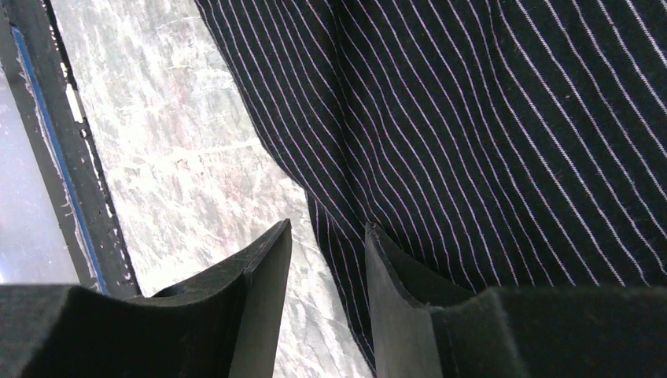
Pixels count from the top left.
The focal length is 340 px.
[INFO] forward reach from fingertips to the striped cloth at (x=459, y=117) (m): 0.011
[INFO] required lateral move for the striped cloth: right
